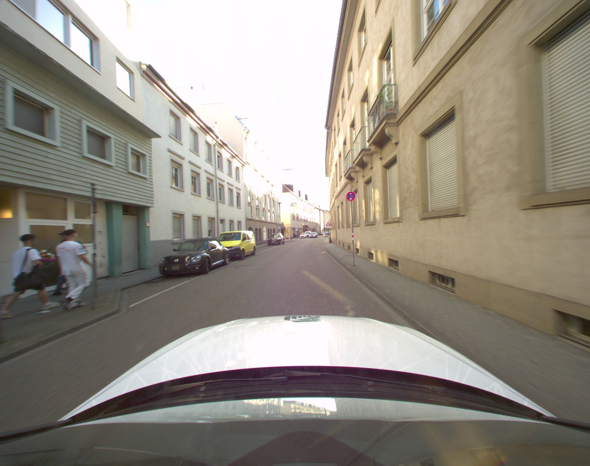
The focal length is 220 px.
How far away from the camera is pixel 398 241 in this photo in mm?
7475

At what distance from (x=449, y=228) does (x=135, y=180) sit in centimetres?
1172

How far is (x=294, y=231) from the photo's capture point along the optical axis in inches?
2518

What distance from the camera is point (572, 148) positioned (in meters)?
2.74

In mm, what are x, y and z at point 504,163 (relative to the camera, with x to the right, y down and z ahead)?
(3250, -1070, 3485)

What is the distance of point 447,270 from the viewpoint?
4.90 metres

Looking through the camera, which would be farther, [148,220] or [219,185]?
[219,185]

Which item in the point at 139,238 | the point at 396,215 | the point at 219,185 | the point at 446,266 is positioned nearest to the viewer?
the point at 446,266

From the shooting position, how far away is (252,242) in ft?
54.3

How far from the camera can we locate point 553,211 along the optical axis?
9.29ft

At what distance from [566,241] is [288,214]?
5718 centimetres

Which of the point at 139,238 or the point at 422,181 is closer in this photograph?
the point at 422,181

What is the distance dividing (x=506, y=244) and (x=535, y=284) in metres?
0.68

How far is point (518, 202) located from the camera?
326cm

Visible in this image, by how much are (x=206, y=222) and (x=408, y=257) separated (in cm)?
1456

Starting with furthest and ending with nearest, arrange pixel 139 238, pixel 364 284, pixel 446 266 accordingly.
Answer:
pixel 139 238 → pixel 364 284 → pixel 446 266

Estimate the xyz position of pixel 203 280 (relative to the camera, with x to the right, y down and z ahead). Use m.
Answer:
(-3.42, 1.71, 7.88)

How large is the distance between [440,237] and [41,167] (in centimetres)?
1065

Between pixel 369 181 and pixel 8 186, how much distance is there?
40.7ft

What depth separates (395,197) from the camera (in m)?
8.04

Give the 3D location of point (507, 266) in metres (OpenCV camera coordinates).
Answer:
(3.30, 0.54, 3.50)

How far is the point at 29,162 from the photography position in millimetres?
5861

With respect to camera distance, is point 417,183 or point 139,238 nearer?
point 417,183
